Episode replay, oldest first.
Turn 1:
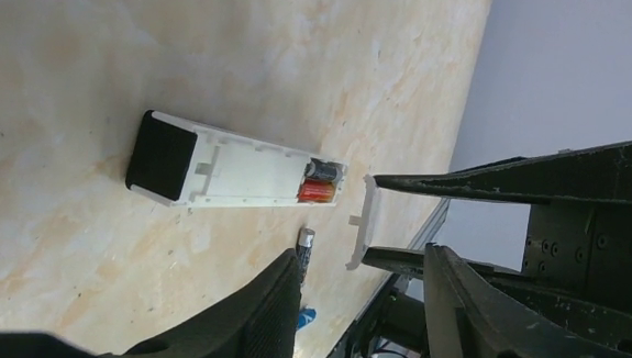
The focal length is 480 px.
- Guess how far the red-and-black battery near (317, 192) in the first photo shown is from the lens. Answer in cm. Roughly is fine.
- 27 cm
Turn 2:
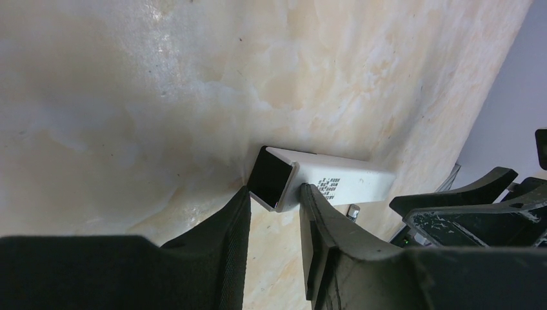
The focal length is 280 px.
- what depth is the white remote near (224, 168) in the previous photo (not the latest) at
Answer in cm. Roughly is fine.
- 18 cm
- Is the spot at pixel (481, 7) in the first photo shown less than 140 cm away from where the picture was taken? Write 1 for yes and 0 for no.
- 1
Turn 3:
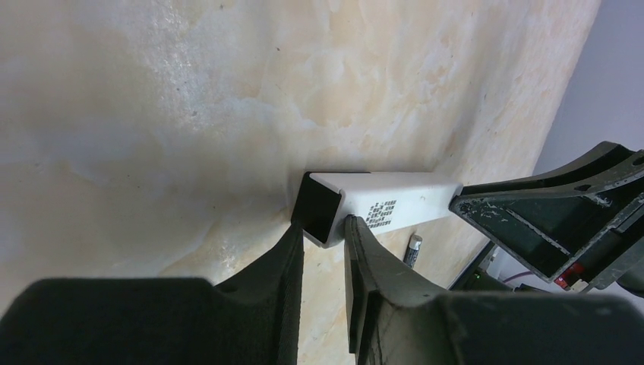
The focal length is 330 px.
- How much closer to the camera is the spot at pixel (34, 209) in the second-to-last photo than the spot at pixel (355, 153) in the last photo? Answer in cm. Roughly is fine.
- 9 cm
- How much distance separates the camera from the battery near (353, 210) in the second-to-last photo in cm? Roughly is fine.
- 28 cm
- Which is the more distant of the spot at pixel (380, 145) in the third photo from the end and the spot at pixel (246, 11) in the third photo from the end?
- the spot at pixel (380, 145) in the third photo from the end
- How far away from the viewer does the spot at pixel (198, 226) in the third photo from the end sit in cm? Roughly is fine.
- 22 cm
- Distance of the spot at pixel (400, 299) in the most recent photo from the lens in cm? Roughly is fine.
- 6 cm
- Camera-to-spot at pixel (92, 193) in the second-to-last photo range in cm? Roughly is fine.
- 10 cm
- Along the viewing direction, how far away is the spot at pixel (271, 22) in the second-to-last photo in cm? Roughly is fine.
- 12 cm
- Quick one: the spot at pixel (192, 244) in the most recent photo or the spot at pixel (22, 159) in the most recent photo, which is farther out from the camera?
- the spot at pixel (192, 244) in the most recent photo
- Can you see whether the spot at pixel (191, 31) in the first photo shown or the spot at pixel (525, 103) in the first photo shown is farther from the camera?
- the spot at pixel (525, 103) in the first photo shown
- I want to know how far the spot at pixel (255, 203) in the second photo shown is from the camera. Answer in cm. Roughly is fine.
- 17 cm
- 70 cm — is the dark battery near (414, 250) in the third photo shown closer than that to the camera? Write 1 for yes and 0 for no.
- 1
